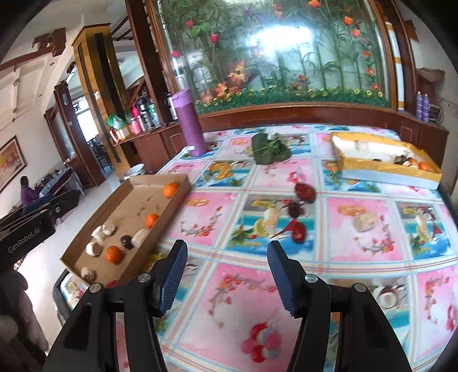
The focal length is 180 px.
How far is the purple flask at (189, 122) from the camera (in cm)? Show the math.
Real size ≈ 6.0 cm
Edges: (179, 126), (198, 120)
Size in pixels = sqrt((198 - 179)^2 + (126 - 120)^2) = 20 px
Distance from the camera = focal length * real size / size in pixels = 180 * 6.0 / 20 = 54.0 cm
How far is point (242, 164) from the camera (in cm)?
44.0
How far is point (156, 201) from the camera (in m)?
0.379
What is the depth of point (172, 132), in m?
1.460
